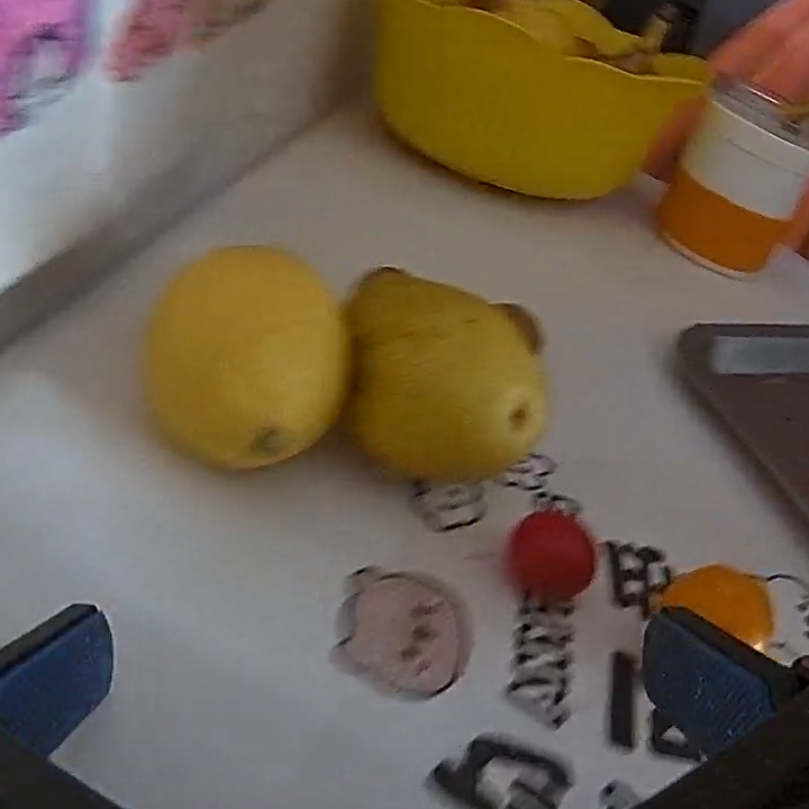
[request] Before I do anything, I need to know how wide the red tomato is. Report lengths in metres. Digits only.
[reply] 0.024
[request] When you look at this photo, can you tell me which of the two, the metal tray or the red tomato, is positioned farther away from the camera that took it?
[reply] metal tray
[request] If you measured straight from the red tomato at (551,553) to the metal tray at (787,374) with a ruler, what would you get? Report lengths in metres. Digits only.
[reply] 0.227
